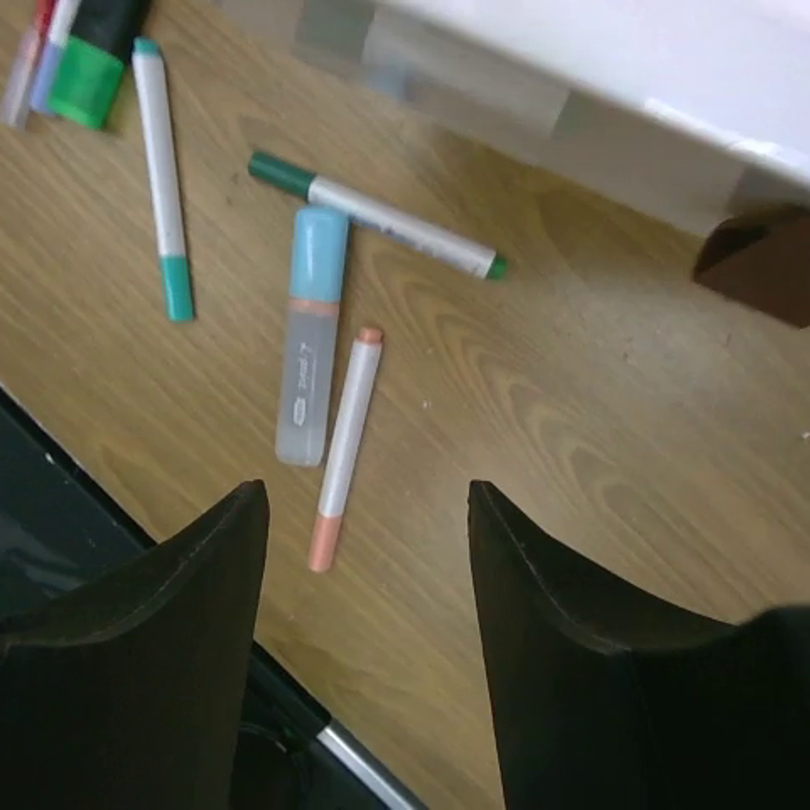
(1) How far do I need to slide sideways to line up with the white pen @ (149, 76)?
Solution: left 10.0 centimetres
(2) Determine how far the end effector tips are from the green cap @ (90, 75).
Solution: 25.2 centimetres
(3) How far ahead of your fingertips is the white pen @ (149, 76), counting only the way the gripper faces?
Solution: 21.9 centimetres
